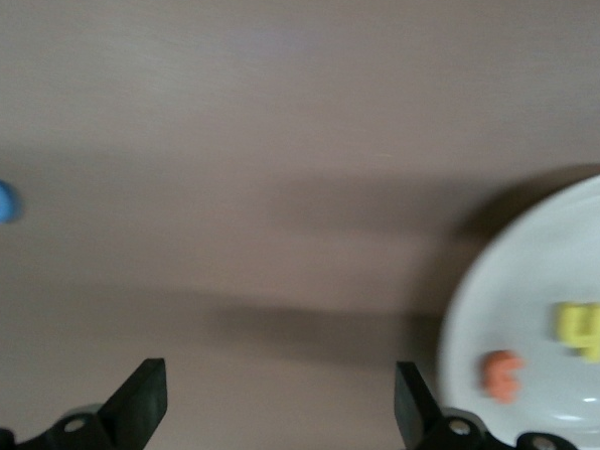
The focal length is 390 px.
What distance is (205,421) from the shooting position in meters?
0.25

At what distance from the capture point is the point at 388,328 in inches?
8.84

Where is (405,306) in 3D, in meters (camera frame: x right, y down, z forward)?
(0.060, 0.047, 0.220)

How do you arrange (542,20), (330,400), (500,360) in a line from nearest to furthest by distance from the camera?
1. (542,20)
2. (500,360)
3. (330,400)

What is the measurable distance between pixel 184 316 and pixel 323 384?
93mm

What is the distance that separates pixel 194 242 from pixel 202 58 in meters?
0.10

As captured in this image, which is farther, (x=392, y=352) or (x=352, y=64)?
(x=392, y=352)

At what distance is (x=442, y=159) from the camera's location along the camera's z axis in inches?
7.87

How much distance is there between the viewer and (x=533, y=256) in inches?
7.82

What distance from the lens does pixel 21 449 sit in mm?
104

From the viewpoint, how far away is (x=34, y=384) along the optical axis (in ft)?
0.82

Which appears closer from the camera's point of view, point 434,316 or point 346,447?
point 434,316

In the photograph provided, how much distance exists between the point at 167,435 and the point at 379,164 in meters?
0.22

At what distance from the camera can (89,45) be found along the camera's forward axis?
0.20m

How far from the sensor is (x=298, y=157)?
0.675ft

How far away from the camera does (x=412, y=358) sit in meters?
0.23

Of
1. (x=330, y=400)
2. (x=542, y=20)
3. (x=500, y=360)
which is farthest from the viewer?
(x=330, y=400)

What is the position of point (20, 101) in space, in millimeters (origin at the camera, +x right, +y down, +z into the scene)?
(-148, -66, 209)

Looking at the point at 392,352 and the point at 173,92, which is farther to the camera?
the point at 392,352

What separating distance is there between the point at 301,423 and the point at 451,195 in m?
0.17

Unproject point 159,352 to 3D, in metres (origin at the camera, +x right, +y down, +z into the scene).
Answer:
(-0.086, 0.078, 0.239)

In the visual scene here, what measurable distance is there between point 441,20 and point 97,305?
24.5 cm

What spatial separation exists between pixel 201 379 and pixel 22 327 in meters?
0.12
